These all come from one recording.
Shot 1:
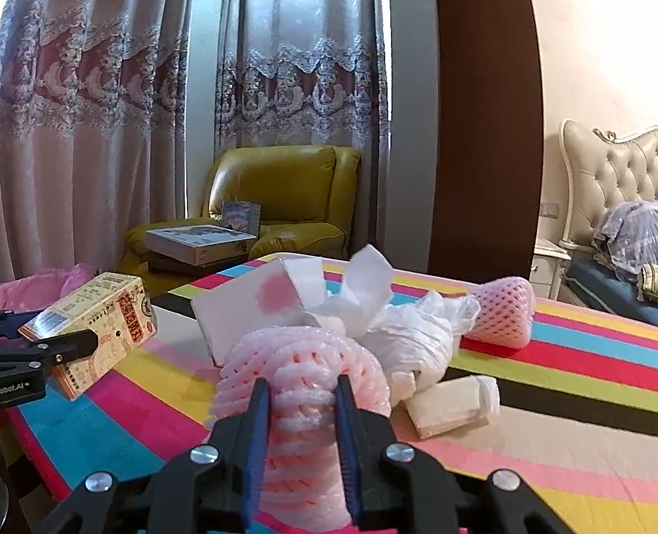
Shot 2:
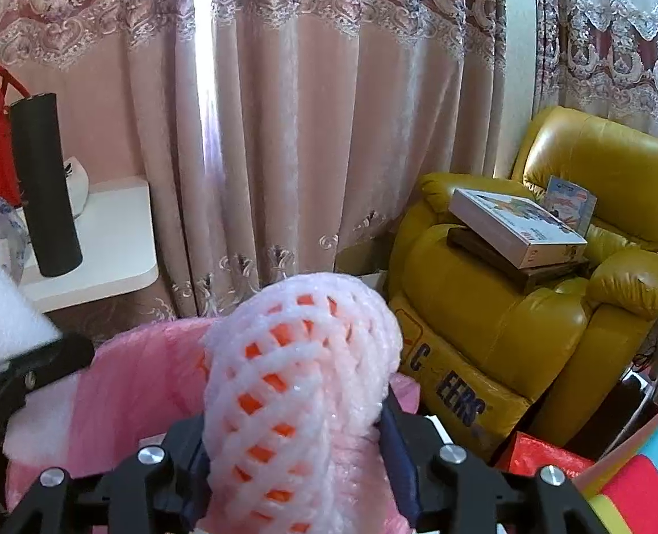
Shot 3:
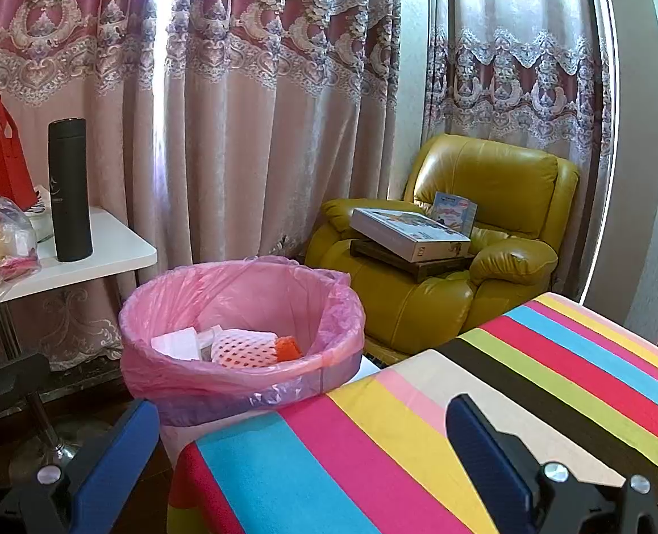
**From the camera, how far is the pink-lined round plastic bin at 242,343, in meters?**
Somewhere near 0.34 meters.

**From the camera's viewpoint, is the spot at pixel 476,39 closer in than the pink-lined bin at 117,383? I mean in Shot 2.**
No.

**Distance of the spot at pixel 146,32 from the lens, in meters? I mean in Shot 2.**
It's 0.58 meters away.

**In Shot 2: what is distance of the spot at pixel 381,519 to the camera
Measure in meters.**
Its depth is about 0.08 meters.

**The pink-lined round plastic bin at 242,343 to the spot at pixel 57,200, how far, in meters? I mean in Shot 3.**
About 0.37 meters, straight-line.

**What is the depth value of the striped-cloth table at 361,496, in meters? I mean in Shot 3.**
It's 0.17 meters away.

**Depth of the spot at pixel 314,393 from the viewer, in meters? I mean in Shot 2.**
Looks like 0.08 meters.

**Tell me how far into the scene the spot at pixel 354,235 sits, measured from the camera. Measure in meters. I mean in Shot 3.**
That's 1.26 meters.

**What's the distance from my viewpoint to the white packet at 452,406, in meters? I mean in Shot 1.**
Maybe 0.22 meters.

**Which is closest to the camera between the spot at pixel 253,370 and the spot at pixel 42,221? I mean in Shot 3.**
Going with the spot at pixel 253,370.

